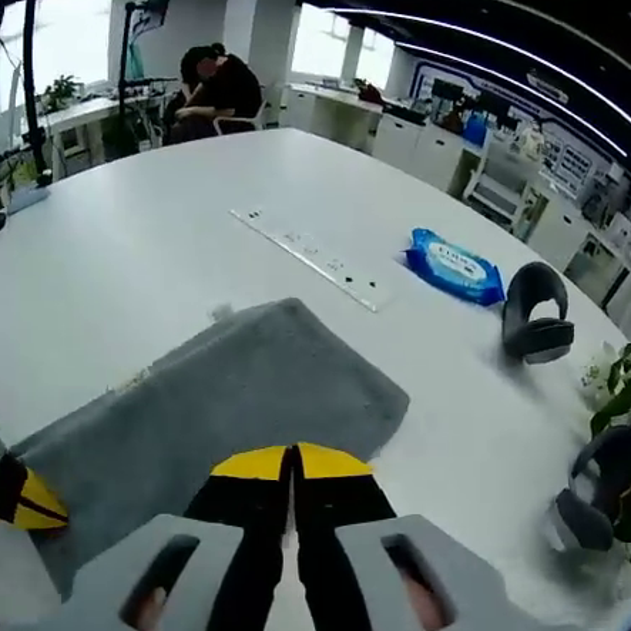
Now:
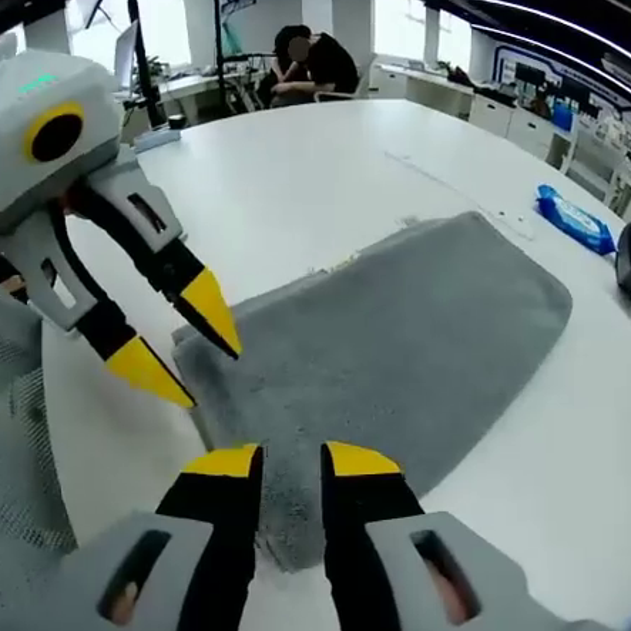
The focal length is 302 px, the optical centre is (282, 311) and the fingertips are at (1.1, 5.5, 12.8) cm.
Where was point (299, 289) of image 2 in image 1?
[89, 416]
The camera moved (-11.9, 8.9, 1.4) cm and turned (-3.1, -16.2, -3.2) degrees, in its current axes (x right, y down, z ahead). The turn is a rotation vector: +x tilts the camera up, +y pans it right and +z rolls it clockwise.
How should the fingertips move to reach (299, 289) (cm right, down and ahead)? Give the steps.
Match in image 1: (89, 416)
Lens distortion: too large to triangulate
Depth by eye ~ 25.3 cm
Right of the camera = (x - centre x) * depth / focal length = (299 - 282) * 25.3 / 302 = 1.4 cm
Down from the camera = (y - centre y) * depth / focal length = (289 - 311) * 25.3 / 302 = -1.8 cm
Offset = (right, down, depth) - fingertips = (1.4, -1.8, 25.3) - (1.1, 5.5, 12.8) = (0.3, -7.3, 12.5) cm
Between the fingers? no
